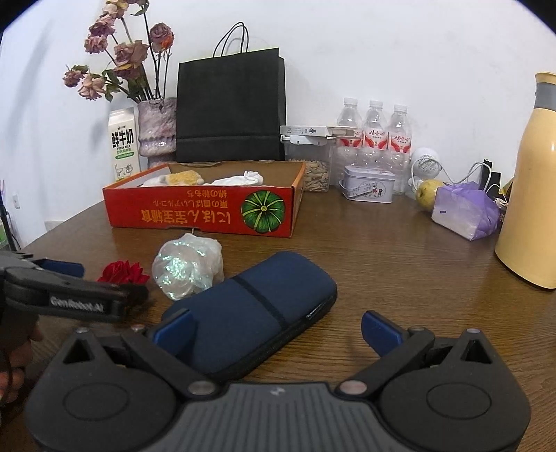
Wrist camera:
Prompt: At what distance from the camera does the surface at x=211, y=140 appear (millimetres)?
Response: 534 millimetres.

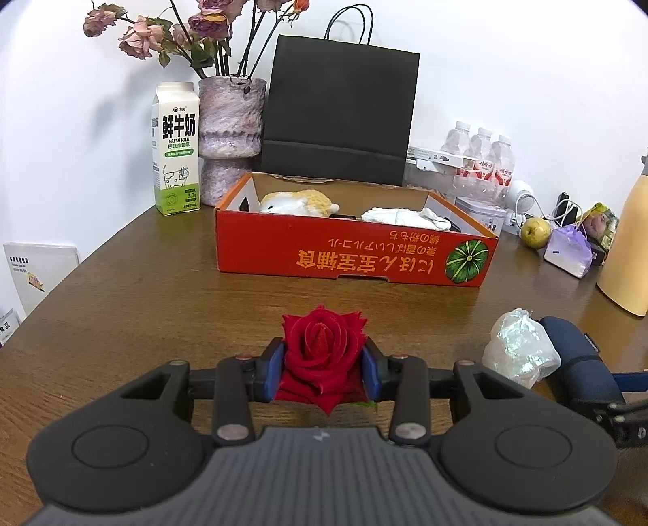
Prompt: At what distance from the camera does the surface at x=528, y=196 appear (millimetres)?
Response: 587 millimetres.

